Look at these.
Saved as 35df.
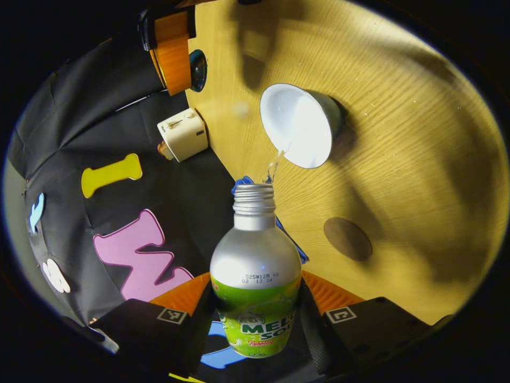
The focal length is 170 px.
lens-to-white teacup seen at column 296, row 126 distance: 13.3 centimetres
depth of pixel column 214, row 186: 60.4 centimetres
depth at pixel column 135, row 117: 62.2 centimetres
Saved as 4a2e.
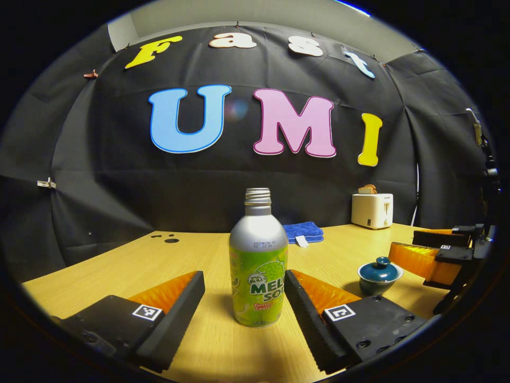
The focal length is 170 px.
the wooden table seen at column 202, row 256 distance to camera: 37.5 centimetres
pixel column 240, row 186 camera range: 57.0 centimetres
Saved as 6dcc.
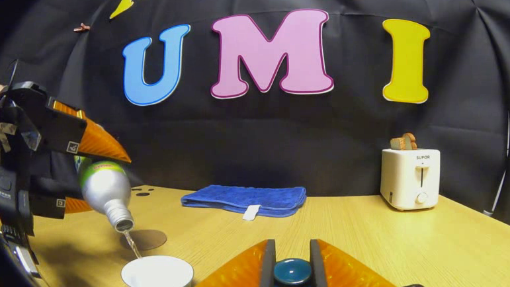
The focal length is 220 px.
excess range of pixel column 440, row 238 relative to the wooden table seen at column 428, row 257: 3.8 centimetres
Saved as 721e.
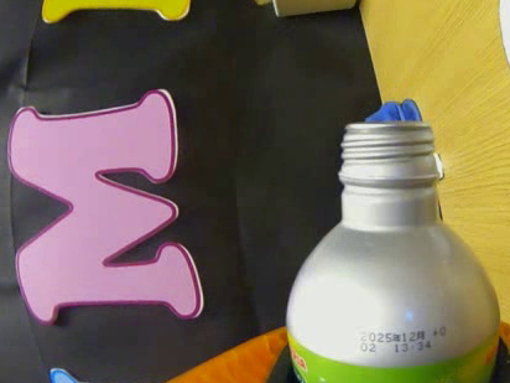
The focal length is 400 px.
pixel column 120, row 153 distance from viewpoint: 54.2 centimetres
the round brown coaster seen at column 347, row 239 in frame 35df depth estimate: 21.4 centimetres
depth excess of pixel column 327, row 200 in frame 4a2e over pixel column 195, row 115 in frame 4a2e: 18.6 centimetres
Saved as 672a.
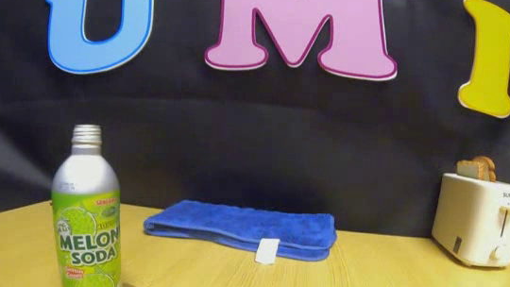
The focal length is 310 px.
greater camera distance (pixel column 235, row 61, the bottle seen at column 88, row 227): pixel column 235, row 61
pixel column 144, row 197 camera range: 69.2 centimetres
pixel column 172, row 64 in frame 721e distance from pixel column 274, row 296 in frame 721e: 41.0 centimetres
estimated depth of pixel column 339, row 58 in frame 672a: 56.2 centimetres
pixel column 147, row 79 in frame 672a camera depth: 61.7 centimetres
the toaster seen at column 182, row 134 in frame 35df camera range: 51.2 centimetres
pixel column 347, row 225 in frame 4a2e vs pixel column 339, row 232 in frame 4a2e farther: pixel column 347, row 225 in frame 4a2e
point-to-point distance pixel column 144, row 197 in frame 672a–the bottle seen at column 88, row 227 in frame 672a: 49.4 centimetres
